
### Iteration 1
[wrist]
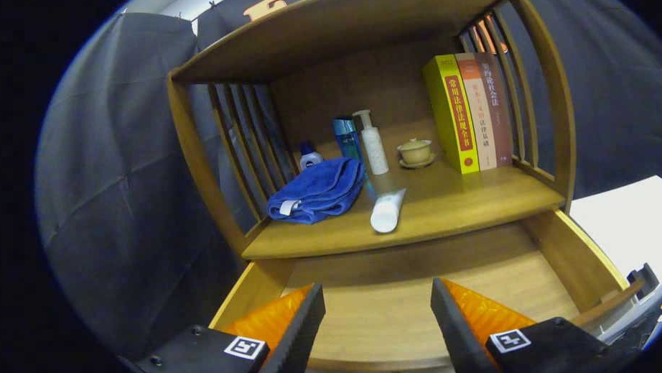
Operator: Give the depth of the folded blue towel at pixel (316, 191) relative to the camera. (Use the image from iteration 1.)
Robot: around 45.5 centimeters

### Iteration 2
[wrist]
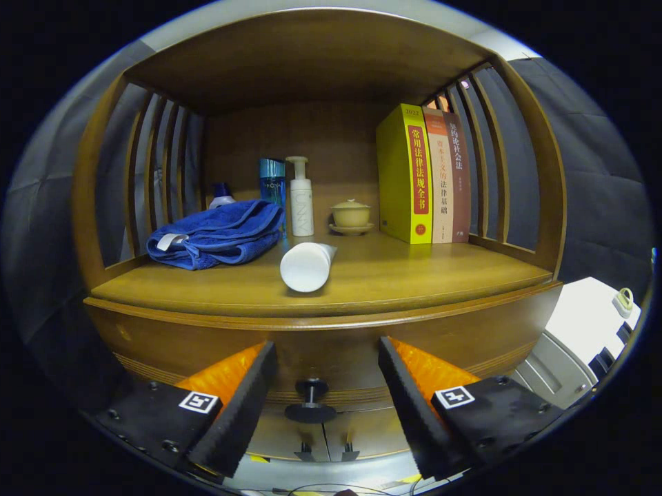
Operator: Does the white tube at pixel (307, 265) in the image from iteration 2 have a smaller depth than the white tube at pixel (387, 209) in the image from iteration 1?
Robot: yes
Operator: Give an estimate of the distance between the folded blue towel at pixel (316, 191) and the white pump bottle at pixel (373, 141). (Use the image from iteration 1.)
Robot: around 23.6 centimeters
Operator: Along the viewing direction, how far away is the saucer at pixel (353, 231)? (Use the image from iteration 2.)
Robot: around 48.3 centimeters
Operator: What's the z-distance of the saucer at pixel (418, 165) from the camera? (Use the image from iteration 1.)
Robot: around 55.2 centimeters
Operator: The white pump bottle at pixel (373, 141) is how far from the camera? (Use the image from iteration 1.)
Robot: around 58.6 centimeters
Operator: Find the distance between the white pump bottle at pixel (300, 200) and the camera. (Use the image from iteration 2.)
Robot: around 50.0 centimeters
